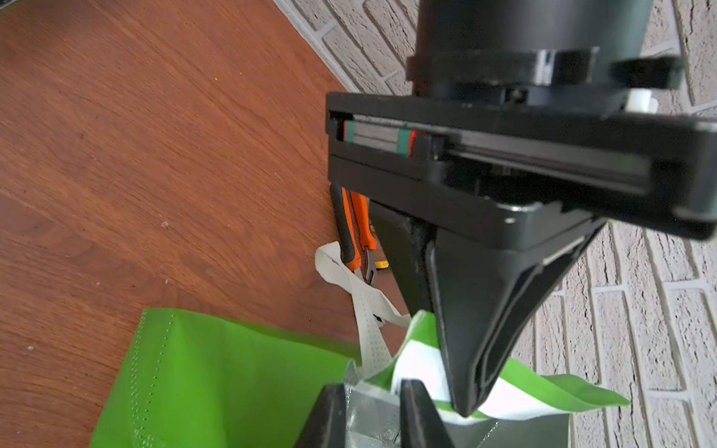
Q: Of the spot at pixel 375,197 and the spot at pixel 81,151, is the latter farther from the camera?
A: yes
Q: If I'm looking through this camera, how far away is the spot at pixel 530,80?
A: roughly 68 mm
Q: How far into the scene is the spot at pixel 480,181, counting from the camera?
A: roughly 82 mm
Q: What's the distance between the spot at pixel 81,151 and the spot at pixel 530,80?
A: roughly 314 mm
